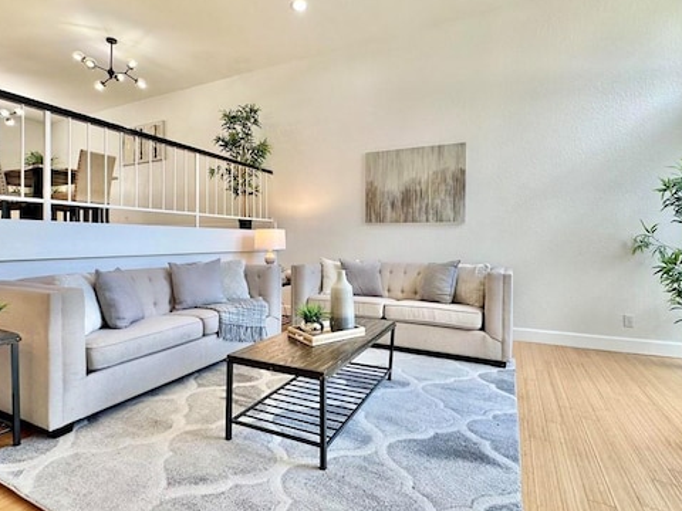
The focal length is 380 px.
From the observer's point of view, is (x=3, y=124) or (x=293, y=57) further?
(x=3, y=124)

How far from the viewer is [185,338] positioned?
2.69 metres

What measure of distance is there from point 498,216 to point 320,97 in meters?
2.78

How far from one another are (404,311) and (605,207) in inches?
88.4

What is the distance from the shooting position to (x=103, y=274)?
8.44 feet

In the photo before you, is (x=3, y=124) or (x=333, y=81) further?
(x=3, y=124)

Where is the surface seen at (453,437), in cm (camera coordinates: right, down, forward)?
(60, 97, 209)

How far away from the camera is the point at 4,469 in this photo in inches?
66.8

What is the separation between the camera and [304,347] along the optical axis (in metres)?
2.17

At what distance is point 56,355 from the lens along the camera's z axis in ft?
6.28

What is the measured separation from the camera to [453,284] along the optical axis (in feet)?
12.2

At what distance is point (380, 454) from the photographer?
1911 mm

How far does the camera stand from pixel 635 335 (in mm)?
3731

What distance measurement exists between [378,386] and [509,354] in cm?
125

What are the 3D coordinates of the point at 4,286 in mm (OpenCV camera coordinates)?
(-1893, 169, 2098)

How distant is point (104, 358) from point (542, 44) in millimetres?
4782

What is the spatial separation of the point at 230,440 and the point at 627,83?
4554 mm

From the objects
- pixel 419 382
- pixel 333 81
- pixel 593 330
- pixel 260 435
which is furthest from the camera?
pixel 333 81

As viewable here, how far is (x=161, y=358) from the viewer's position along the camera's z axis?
2.51 meters

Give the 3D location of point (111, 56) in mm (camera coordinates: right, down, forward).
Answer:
(-3143, -2734, 5006)

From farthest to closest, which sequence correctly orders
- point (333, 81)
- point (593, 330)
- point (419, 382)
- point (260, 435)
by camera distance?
point (333, 81), point (593, 330), point (419, 382), point (260, 435)

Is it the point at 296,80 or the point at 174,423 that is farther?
the point at 296,80

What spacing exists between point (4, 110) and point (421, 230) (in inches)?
289
